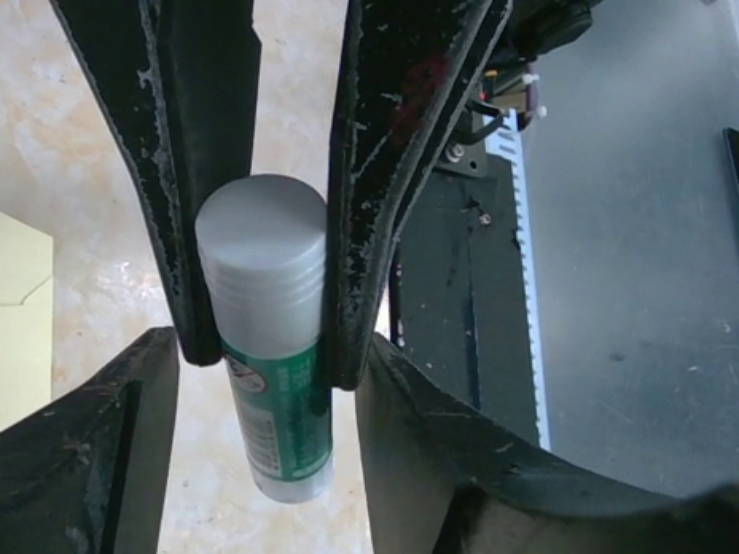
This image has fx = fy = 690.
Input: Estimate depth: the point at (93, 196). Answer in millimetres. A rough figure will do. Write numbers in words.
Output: three hundred fifty millimetres
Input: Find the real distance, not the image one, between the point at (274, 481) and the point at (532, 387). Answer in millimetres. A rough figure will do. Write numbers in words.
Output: three hundred eighty-six millimetres
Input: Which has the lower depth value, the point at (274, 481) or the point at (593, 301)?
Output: the point at (274, 481)
